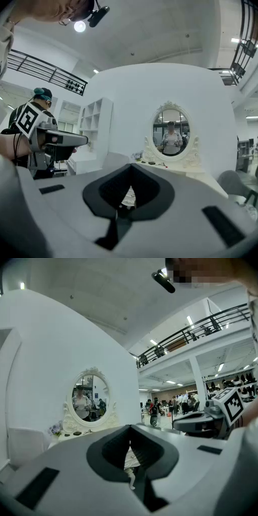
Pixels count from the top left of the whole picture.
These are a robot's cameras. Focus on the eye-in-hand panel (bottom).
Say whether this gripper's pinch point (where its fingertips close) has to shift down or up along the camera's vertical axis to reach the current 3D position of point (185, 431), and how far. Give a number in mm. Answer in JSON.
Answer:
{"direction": "down", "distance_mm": 55}

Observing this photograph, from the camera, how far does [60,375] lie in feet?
2.113

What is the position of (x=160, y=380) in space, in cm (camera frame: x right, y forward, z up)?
(193.1, 446.2, 38.7)

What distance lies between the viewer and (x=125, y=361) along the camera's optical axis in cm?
131.5

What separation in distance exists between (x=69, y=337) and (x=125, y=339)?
4.510 metres

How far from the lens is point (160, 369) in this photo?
3.005 metres

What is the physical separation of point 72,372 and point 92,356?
0.347 meters

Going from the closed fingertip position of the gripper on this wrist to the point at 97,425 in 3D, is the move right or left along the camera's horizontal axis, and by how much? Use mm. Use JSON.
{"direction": "left", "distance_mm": 366}

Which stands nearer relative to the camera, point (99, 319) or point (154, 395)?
point (99, 319)

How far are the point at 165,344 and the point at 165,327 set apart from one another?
180.7cm

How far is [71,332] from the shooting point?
0.772 m

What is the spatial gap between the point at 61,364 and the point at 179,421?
107.6 centimetres

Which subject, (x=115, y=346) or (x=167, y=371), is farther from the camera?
(x=167, y=371)

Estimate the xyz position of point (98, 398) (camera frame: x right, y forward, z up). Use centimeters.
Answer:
(-38.5, 90.1, -14.2)

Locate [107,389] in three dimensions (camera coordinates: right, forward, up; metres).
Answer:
(-0.287, 0.996, -0.031)

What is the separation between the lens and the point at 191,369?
3.048 meters

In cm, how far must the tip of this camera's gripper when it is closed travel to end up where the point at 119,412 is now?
95.3

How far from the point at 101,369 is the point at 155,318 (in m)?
4.397

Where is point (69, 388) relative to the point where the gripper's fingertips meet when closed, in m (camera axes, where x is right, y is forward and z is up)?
(-0.636, 0.570, 0.035)

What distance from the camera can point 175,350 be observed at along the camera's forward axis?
2402 mm

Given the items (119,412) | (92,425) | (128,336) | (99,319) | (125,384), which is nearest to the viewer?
(92,425)

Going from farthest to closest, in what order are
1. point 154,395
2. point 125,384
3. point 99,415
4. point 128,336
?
point 154,395 > point 128,336 > point 125,384 > point 99,415

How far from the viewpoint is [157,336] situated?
4.343 m

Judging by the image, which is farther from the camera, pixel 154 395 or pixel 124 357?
pixel 154 395

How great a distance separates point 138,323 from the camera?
3464 mm

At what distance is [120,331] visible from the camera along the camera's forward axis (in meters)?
3.912

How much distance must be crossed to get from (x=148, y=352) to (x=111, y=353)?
10.597 feet
